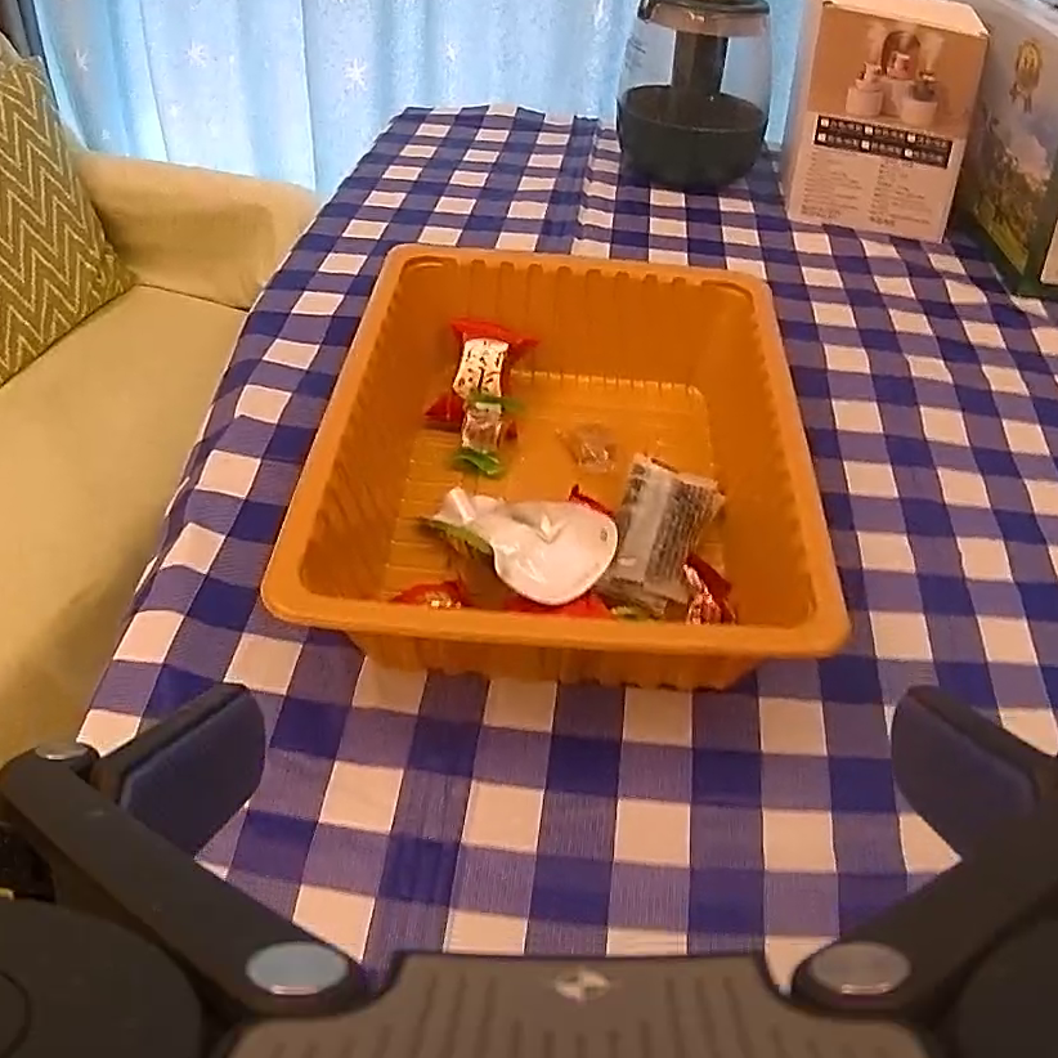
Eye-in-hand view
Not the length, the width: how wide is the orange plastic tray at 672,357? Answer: Roughly 21.5 cm
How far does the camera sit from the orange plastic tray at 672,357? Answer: Roughly 55.1 cm
